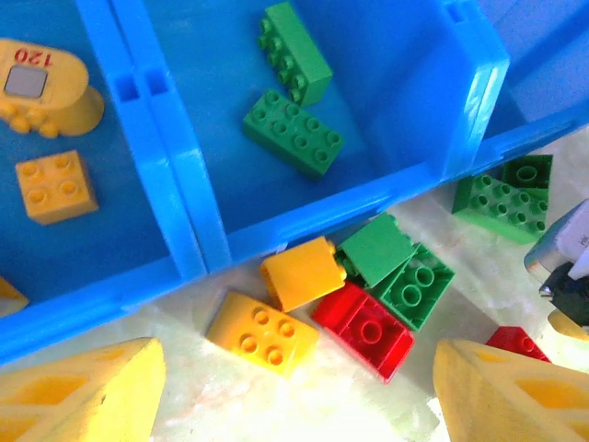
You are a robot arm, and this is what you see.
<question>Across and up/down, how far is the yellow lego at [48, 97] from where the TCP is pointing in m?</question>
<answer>0.141 meters to the left, then 0.035 meters up.</answer>
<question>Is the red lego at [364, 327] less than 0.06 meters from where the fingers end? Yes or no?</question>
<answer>No.</answer>
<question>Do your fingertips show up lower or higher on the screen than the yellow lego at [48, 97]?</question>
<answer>Lower.</answer>
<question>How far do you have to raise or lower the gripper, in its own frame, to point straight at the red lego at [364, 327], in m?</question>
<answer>0.092 meters down.</answer>
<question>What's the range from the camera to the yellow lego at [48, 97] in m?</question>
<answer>0.200 meters.</answer>
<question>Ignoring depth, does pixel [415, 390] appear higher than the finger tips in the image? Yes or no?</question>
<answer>No.</answer>
